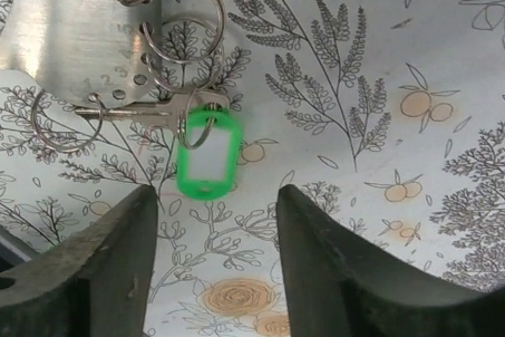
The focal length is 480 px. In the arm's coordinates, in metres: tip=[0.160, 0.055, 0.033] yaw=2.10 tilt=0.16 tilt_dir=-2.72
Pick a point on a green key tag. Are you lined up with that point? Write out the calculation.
Green key tag: pixel (205, 163)
Going straight down, the gripper lands at: (215, 133)
Error right in the picture ≈ -0.003 m
Error up in the picture ≈ -0.015 m
Picture right, in the arm's axes = (cos(yaw), sin(yaw)) = (cos(2.10), sin(2.10)) = (-0.505, 0.863)
Picture up, in the arm's axes = (-sin(yaw), cos(yaw)) = (-0.863, -0.505)
Move = error right × picture right + error up × picture up = -0.003 × (-0.505, 0.863) + (-0.015) × (-0.863, -0.505) = (0.014, 0.005) m
Goal = tip + move = (0.160, 0.055) + (0.014, 0.005) = (0.174, 0.060) m
Length of the move = √(0.014² + 0.005²) = 0.015 m
Lined up (within 0.02 m)? 0.015 < 0.02, so yes
